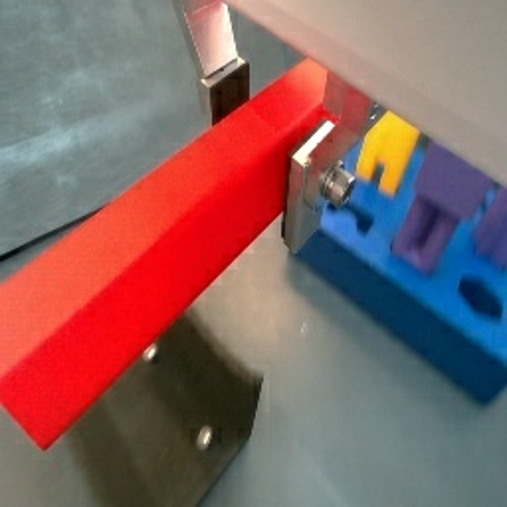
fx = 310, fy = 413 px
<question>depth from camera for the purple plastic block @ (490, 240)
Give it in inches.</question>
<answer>13</answer>
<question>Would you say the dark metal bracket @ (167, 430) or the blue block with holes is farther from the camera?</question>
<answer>blue block with holes</answer>
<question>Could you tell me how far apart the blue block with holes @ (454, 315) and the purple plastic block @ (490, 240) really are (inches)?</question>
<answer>4</answer>
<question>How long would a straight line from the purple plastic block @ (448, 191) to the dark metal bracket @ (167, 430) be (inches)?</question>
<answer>11</answer>
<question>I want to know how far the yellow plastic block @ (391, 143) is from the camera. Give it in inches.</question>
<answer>14</answer>
